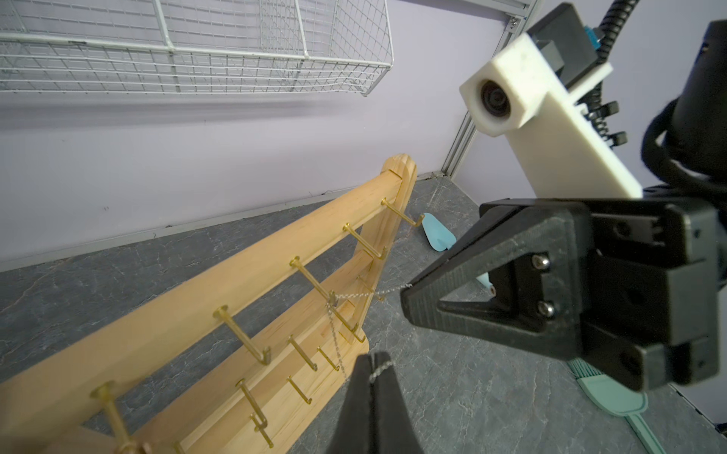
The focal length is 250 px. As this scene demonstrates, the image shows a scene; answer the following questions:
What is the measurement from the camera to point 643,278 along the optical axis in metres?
0.09

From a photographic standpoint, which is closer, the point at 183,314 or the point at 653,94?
the point at 183,314

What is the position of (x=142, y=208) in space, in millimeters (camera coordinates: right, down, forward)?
(-372, -24, 424)

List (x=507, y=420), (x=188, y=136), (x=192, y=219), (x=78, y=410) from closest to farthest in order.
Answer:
(x=78, y=410), (x=507, y=420), (x=188, y=136), (x=192, y=219)

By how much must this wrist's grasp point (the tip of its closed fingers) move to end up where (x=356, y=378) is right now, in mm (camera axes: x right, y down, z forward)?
(-3, -5, -16)

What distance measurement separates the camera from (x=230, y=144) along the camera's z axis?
1.421 feet

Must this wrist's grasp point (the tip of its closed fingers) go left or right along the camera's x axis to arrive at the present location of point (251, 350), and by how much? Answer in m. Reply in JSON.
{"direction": "left", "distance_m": 0.047}

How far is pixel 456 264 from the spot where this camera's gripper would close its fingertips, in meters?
0.06

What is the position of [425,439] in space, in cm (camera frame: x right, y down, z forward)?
(7.3, 25.2, 31.8)

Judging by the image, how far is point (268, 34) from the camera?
0.36 metres

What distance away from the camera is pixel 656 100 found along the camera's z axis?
44.3 centimetres

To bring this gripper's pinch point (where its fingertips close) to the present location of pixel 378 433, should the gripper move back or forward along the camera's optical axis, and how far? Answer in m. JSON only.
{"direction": "back", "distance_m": 0.034}

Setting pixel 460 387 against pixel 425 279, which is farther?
pixel 460 387

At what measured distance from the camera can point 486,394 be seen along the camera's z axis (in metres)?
0.37

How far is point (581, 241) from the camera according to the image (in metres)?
0.10

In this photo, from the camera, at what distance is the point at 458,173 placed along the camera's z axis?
788 mm

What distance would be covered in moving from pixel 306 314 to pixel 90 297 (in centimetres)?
35.3

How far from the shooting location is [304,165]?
1.758 ft

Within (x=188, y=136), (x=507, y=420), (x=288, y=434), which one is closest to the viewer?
(x=288, y=434)

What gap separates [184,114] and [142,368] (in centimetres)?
39.1

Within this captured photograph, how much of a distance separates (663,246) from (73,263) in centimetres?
59.7

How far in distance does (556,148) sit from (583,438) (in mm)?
458

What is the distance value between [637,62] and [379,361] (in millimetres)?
680

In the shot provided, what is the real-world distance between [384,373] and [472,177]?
2.477 feet

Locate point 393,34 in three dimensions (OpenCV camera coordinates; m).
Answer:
(0.049, -0.317, 0.456)

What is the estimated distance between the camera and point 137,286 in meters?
0.37

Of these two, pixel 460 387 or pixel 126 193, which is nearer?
pixel 460 387
